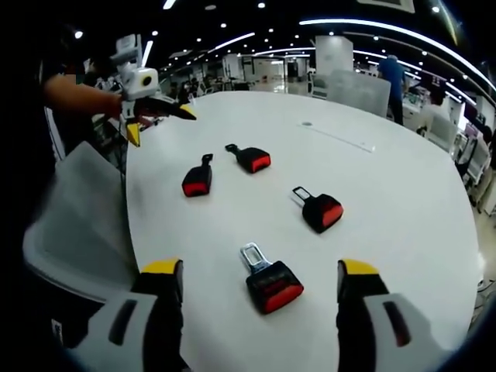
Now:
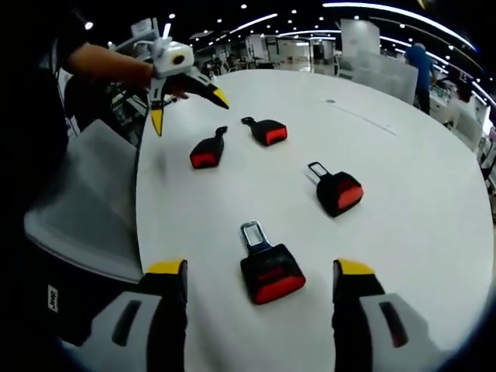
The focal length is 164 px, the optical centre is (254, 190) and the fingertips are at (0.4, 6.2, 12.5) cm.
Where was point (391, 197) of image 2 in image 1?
[369, 210]
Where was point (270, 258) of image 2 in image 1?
[272, 273]
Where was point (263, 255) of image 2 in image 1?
[264, 272]
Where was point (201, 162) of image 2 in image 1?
[192, 191]
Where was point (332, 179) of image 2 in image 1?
[315, 201]
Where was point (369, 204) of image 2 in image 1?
[350, 219]
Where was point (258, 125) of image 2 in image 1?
[242, 153]
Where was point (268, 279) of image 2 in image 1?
[273, 290]
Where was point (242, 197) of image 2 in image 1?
[236, 222]
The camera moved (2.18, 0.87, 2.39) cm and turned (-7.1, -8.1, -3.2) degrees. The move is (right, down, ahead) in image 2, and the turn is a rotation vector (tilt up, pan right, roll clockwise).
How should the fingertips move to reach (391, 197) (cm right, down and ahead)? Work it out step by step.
Match in image 1: (369, 210)
Lens distortion: too large to triangulate
Depth ≈ 17.8 cm
Right of the camera ≈ 20.2 cm
Down from the camera ≈ 1.1 cm
From the fingertips = (right, down, depth) - fingertips = (20.2, 1.1, 17.8) - (0.4, 6.2, 12.5) = (19.8, -5.1, 5.3) cm
Is that point where the fingertips would close? no
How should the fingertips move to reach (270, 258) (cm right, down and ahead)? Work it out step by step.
Match in image 1: (272, 273)
Lens distortion: small
With the camera's turn undone = (272, 273) rotated by (7.1, 8.1, 3.2) degrees = (290, 252)
Shift in x = 290 - 270 = 20 px
Pixels from centre = 290 - 254 = 36 px
Depth = (focal length × move right - pixels from centre × move ahead) / shift = (164 × 2.18 - 36 × 2.39) / 20 = (357.52 - 86.04) / 20 = 271.48 / 20 = 13.6 cm
Right of the camera ≈ 1.5 cm
Down from the camera ≈ 6.1 cm
From the fingertips = (right, down, depth) - fingertips = (1.5, 6.1, 13.6) - (0.4, 6.2, 12.5) = (1.1, -0.1, 1.1) cm
Is that point where the fingertips would close? maybe
